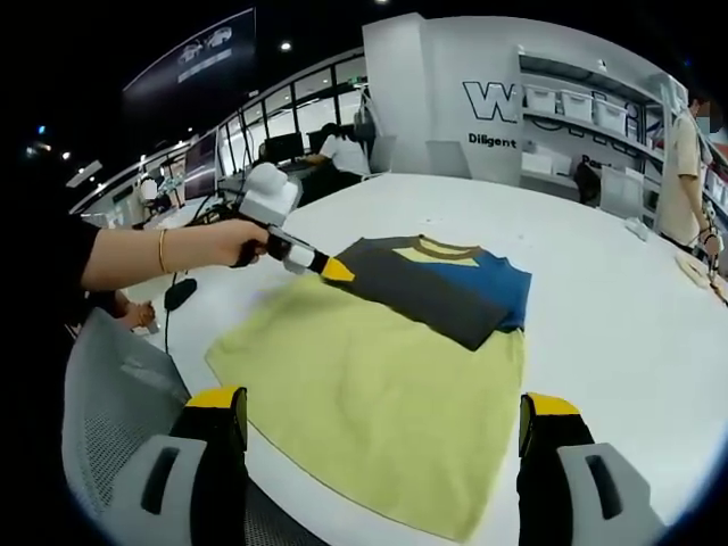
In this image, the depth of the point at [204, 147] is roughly 52.7 cm.
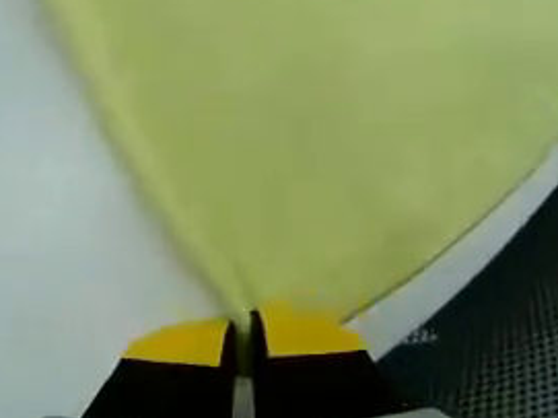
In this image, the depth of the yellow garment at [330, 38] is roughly 14.7 cm.
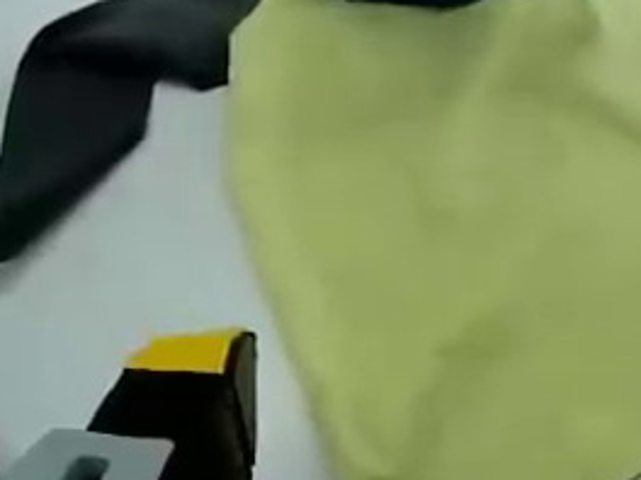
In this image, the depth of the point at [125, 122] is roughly 26.2 cm.
